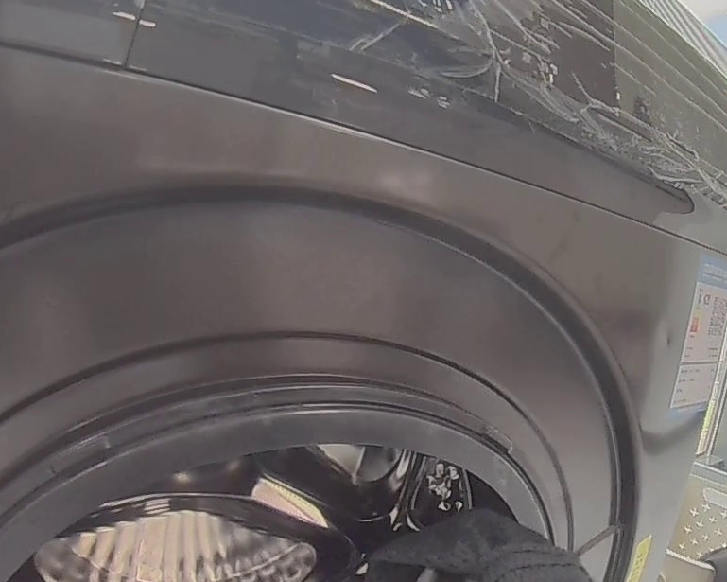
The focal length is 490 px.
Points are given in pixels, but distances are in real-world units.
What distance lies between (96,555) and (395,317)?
445 millimetres

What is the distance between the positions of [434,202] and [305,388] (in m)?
0.083

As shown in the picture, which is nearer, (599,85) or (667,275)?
(599,85)

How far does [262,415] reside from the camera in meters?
0.171

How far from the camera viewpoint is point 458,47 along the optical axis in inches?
6.53

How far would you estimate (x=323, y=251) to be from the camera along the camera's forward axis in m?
0.175

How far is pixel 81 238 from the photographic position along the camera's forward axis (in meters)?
0.142

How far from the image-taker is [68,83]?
12.8 cm

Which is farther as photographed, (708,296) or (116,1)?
(708,296)

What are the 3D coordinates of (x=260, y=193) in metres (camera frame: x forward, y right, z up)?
(0.159, -0.034, 0.031)

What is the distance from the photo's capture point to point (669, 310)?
260 millimetres

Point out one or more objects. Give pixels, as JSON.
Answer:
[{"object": "dark cloth", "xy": [486, 542]}]

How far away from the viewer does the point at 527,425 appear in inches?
9.21

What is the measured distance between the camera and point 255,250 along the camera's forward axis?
0.166m

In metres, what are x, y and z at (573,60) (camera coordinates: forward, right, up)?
(0.191, 0.090, 0.104)

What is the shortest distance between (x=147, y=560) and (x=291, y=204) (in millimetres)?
456

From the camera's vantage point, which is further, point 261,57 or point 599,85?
point 599,85

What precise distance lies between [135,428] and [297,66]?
12.7cm
